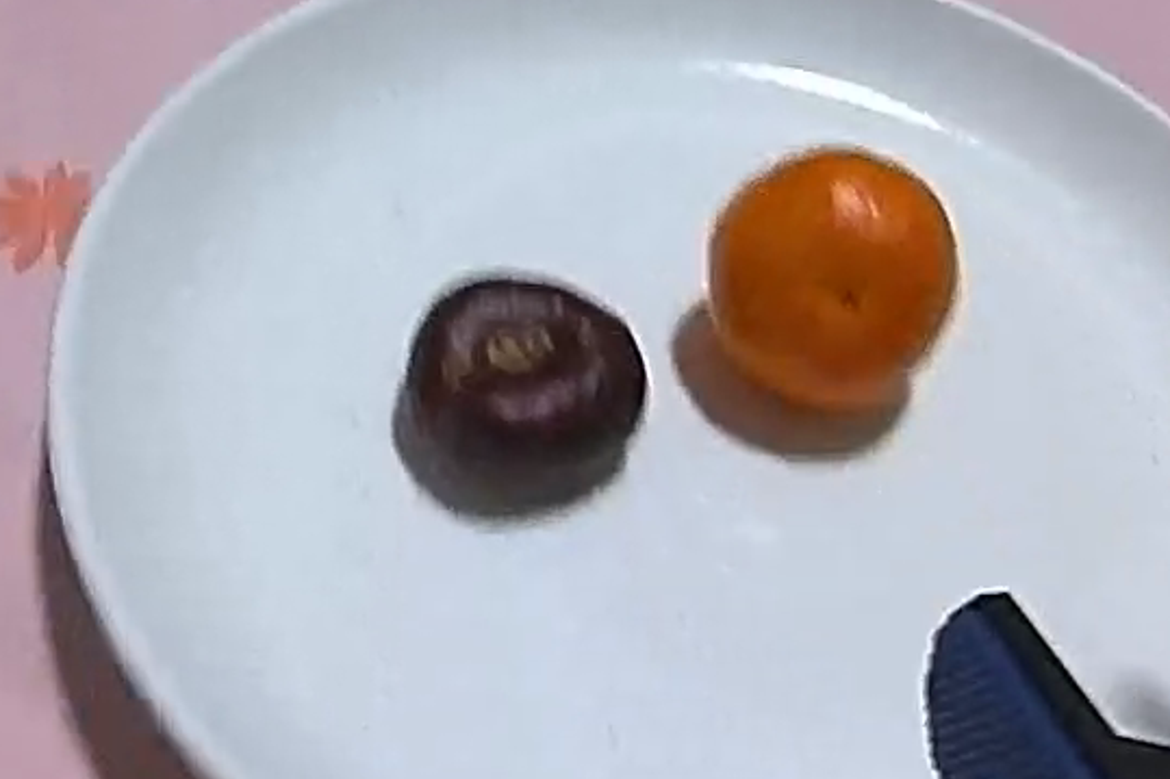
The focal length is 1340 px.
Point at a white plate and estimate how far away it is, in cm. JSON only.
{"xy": [613, 747], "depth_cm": 19.6}
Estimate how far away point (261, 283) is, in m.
0.256
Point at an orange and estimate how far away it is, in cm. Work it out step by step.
Pixel: (830, 267)
Edges: (832, 150), (832, 411)
Size in pixels = 411 - 150 = 261 px
True size ≈ 4.7 cm
Distance from the camera = focal length · true size / size in pixels = 1340 · 4.7 / 261 = 24.1 cm
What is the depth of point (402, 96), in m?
0.294
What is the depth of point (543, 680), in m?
0.205
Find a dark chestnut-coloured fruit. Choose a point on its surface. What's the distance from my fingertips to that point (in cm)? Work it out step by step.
Where the fingertips would meet: pixel (415, 602), depth ≈ 13.1 cm
Dark chestnut-coloured fruit: pixel (528, 376), depth ≈ 22.4 cm
Ahead = object depth - fingertip depth = 22.4 - 13.1 = 9.3 cm
Right of the fingertips ≈ 1.9 cm
Down from the fingertips ≈ -1.4 cm
Total distance = √(ahead² + right² + down²) = √(9.3² + 1.9² + (-1.4)²) = 9.6 cm
